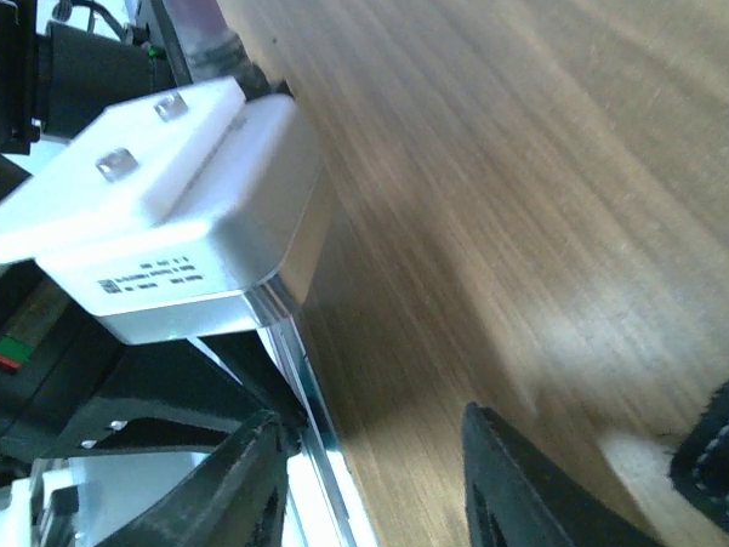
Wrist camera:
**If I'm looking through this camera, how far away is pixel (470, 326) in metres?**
0.116

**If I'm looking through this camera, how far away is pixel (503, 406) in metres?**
0.108

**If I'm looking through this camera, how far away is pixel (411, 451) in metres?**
0.131

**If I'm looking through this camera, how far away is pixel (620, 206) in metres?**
0.088

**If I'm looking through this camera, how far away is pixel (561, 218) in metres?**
0.098

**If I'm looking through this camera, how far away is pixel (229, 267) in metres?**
0.070

